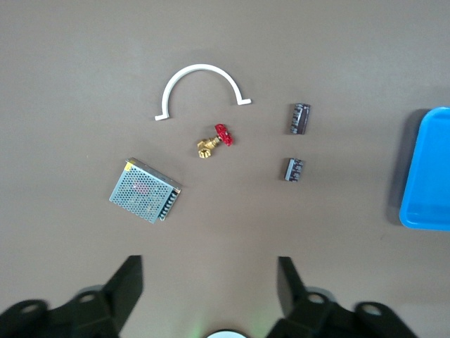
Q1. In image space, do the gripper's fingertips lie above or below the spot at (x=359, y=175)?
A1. below

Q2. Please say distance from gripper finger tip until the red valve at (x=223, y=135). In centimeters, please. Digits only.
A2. 40.7

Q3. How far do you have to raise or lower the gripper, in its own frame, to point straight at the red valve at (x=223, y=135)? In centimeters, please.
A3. up: 10.1

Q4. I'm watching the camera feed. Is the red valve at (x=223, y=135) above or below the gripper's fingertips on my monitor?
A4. above

